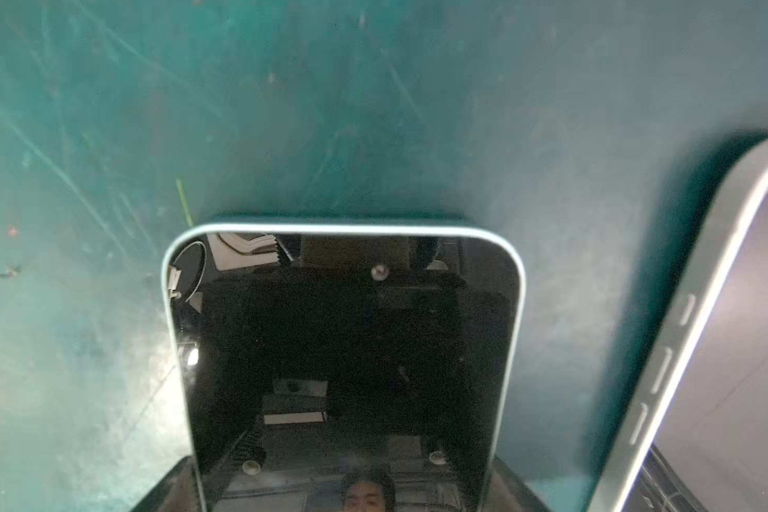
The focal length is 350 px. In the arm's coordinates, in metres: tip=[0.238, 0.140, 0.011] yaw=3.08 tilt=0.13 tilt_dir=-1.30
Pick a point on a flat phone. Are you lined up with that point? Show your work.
Flat phone: pixel (341, 352)
Where the gripper would land: (335, 475)
Error right in the picture ~ 0.002 m
Error up in the picture ~ 0.038 m
Picture right, in the arm's axes = (cos(yaw), sin(yaw)) = (cos(3.08), sin(3.08)) = (-0.998, 0.062)
Picture up, in the arm's axes = (-sin(yaw), cos(yaw)) = (-0.062, -0.998)
Move = error right * picture right + error up * picture up = 0.002 * (-0.998, 0.062) + 0.038 * (-0.062, -0.998) = (-0.004, -0.038) m
New position = tip + move = (0.238, 0.140) + (-0.004, -0.038) = (0.234, 0.102) m
Length of the move = sqrt((-0.004)**2 + (-0.038)**2) = 0.038 m
Lined up (within 0.02 m)? 0.038 >= 0.02, so no
